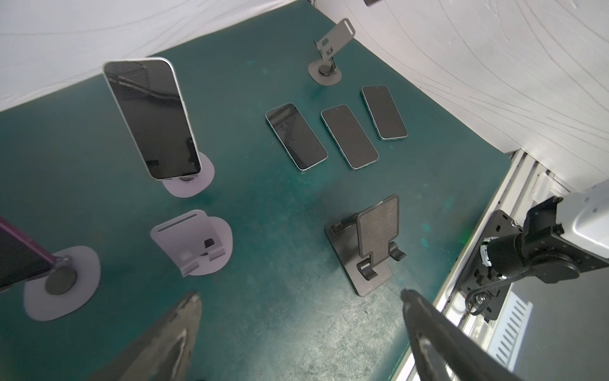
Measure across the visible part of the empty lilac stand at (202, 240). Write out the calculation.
Real size ≈ 10.1 cm
Endpoints: (168, 256), (231, 228)
Size in the image = √((231 - 168)² + (256 - 228)²) = 69 px
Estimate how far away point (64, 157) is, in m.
0.35
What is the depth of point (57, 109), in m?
0.38
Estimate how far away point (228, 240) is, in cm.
33.6
